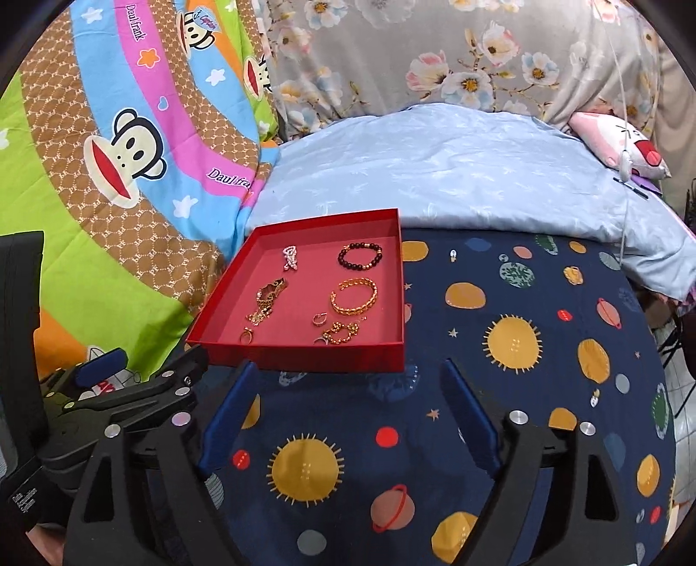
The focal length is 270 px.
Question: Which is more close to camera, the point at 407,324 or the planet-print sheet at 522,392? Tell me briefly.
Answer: Should be the planet-print sheet at 522,392.

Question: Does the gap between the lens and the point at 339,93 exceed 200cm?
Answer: no

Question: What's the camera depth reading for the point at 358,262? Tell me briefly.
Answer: About 38.4cm from the camera.

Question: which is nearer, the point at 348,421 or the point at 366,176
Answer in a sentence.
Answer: The point at 348,421 is nearer the lens.

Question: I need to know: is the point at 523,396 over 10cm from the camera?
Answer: yes

